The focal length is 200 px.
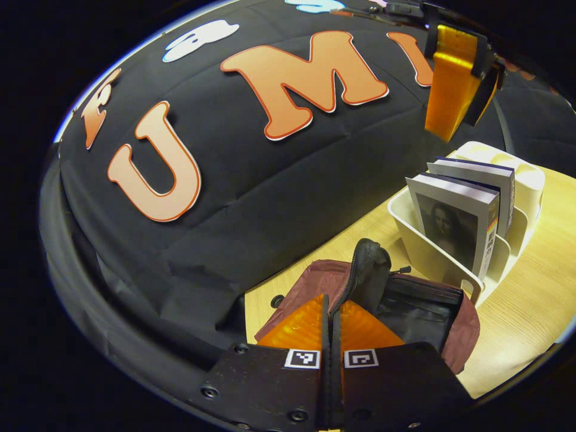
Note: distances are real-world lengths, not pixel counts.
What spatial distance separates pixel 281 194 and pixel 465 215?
16.84 inches

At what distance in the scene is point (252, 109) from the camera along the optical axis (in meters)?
0.39

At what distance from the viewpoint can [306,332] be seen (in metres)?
0.09

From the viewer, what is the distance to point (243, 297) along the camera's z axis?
0.70 metres

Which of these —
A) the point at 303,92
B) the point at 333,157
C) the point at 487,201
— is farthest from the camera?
the point at 333,157

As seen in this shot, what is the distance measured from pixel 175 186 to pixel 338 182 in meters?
0.46

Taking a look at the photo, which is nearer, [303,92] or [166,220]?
[303,92]

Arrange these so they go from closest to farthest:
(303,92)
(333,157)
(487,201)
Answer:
(487,201) → (303,92) → (333,157)

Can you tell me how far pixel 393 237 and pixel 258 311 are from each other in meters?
0.52

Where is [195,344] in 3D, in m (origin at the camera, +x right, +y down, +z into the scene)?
(-0.380, 0.525, 0.497)

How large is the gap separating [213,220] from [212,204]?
0.05 m

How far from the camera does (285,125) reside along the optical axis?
0.42m

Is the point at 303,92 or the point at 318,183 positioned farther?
the point at 318,183

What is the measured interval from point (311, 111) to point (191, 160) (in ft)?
1.09

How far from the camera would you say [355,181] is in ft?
1.75

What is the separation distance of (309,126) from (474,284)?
0.51 meters

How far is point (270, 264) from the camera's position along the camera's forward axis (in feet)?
2.07

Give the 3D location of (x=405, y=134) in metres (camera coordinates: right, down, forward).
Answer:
(0.365, -0.307, 0.482)

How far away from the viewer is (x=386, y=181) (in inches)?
21.76

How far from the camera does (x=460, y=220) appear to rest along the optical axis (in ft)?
0.64

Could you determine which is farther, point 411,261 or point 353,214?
point 353,214

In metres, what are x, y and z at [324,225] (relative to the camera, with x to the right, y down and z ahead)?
(0.113, 0.033, 0.591)

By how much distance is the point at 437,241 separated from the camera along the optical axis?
0.29 metres
